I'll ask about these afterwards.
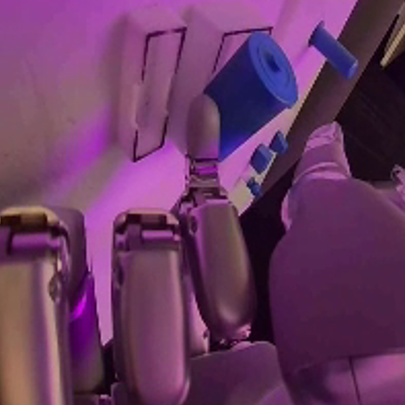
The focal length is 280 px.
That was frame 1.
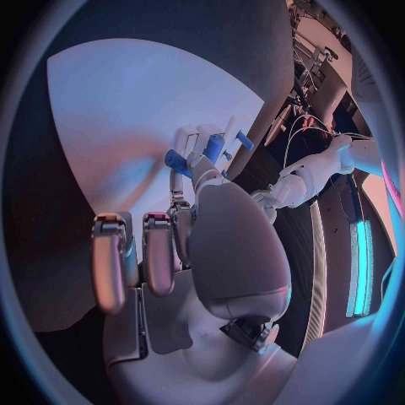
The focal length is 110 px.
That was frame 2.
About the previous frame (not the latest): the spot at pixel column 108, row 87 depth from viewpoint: 11 centimeters
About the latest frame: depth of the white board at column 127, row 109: 6 centimeters
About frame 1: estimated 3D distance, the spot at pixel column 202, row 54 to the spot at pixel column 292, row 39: 11 centimeters
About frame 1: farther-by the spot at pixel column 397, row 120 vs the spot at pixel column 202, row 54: 153 centimeters
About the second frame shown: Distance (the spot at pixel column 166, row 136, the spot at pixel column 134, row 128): 4 centimeters
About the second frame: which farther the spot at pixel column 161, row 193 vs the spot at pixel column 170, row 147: the spot at pixel column 161, row 193
